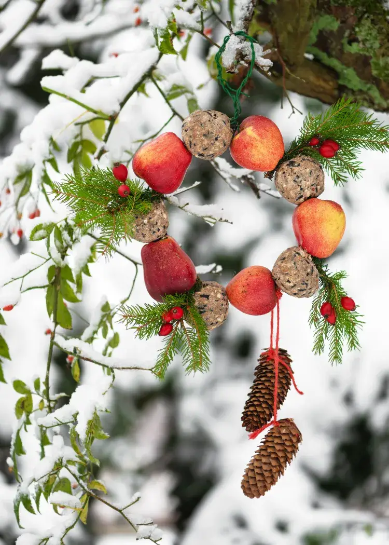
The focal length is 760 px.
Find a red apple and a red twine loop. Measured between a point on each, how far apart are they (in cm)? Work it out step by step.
Red apple: at (166, 269), depth ~ 90.9 cm
Red twine loop: at (277, 364), depth ~ 95.5 cm
Difference in the image plane ~ 18.0 cm
Depth difference = 95.5 - 90.9 = 4.6 cm
Distance = sqrt(difference in the image plane**2 + depth difference**2) = sqrt(18.0**2 + 4.6**2) = 18.6 cm
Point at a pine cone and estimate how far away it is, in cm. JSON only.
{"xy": [265, 391], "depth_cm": 97.7}
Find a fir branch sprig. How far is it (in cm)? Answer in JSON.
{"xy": [343, 316], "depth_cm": 90.8}
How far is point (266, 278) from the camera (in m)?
0.93
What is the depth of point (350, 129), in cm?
89.2
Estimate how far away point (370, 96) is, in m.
1.20
